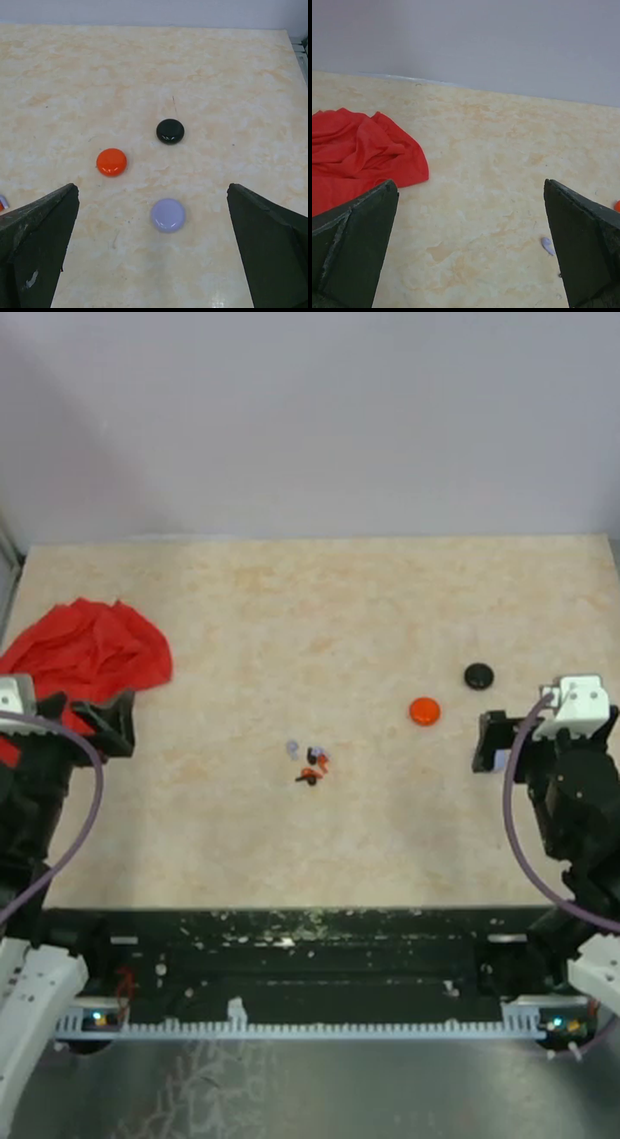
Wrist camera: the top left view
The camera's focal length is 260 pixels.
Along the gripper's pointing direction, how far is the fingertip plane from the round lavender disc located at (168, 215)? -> 8.5 cm.
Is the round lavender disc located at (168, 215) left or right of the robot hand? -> Right.
